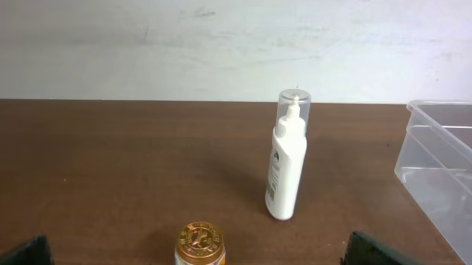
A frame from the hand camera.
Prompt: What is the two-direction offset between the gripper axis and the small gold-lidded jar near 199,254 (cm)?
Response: Left: 0.3 centimetres, down: 11.9 centimetres

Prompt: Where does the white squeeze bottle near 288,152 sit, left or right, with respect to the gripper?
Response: Right

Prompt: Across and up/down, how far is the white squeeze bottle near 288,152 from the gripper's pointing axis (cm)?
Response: Right: 8.4 centimetres, down: 6.6 centimetres

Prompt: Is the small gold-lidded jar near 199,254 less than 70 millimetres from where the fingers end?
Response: No

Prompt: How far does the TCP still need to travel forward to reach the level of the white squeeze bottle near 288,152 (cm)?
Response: 19.2 centimetres

